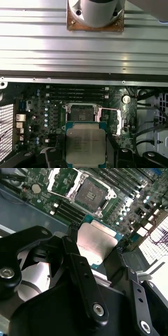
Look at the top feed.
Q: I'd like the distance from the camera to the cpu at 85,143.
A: Roughly 149 mm
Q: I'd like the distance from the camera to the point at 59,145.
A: Roughly 127 mm
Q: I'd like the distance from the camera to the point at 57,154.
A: Roughly 101 mm
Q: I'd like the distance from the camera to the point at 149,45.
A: Roughly 398 mm
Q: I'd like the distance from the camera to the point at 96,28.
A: Roughly 381 mm
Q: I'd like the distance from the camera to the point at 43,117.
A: Roughly 355 mm
